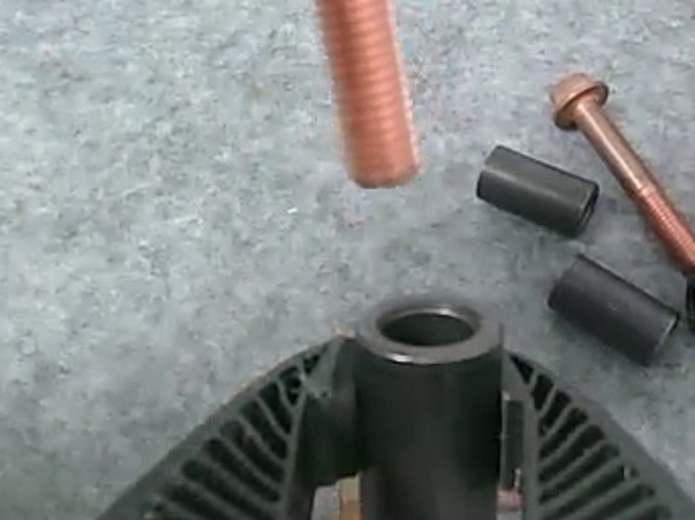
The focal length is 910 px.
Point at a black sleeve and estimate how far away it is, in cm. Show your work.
Position in the image: (425, 468)
Edge pixels: (356, 446), (500, 446)
Span in the image = 500 - 356 = 144 px
True span: about 2.0 cm
Distance from the camera = focal length * true span / span in the image = 910 * 2.0 / 144 = 12.6 cm
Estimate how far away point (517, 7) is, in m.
0.337
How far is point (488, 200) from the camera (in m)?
0.284
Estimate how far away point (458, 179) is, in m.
0.296
